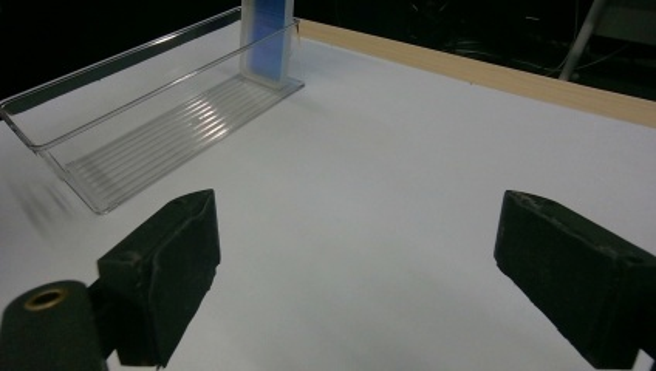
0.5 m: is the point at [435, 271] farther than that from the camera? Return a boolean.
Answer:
false
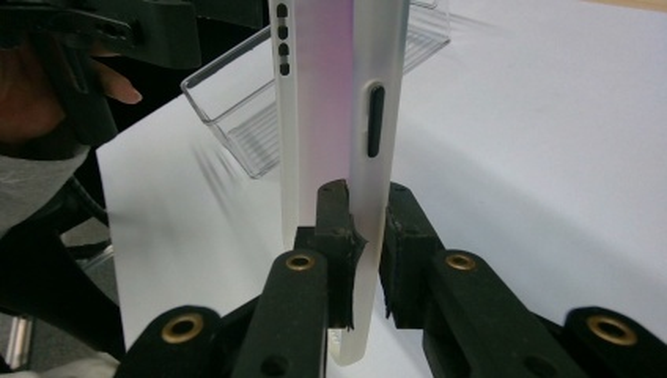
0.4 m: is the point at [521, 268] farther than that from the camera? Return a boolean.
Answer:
false
